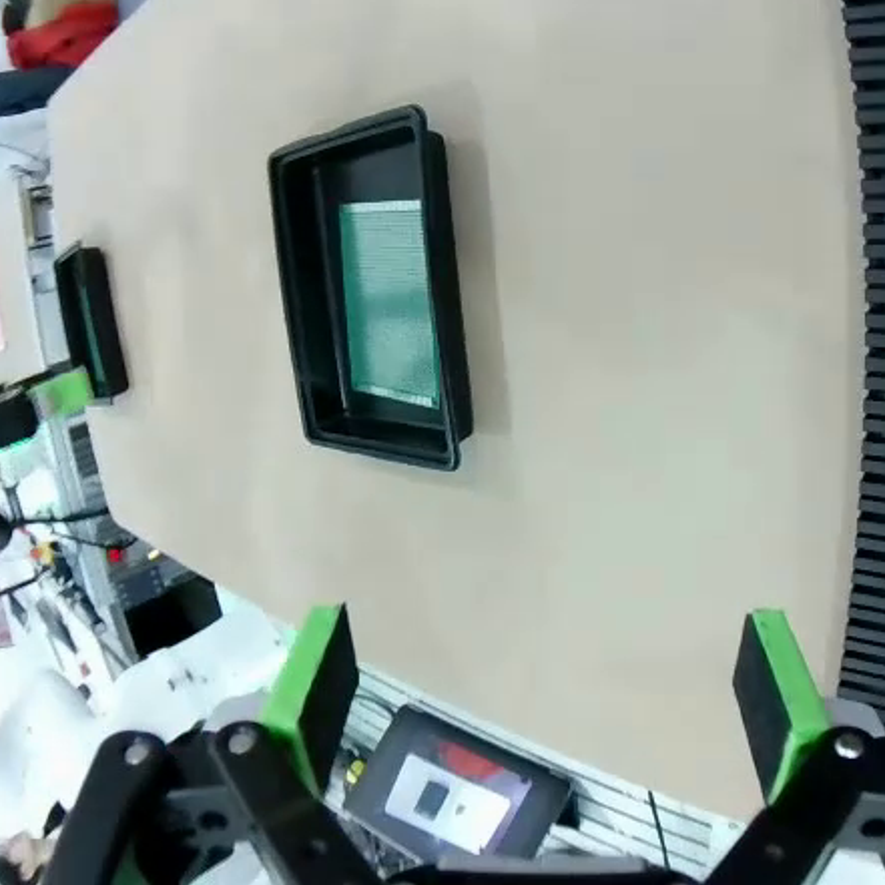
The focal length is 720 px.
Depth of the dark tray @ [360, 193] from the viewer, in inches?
That's 16.0 inches.

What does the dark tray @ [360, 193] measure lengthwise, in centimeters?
I'd guess 19.1 centimeters.

